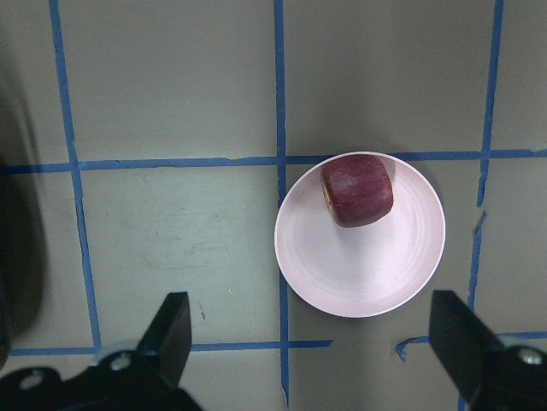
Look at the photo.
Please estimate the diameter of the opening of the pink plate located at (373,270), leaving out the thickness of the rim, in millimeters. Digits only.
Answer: 188
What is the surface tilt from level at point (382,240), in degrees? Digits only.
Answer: 1
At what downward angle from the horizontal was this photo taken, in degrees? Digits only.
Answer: 78
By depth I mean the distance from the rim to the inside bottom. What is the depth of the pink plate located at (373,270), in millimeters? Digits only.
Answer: 22
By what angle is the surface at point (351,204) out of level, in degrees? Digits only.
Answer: 9
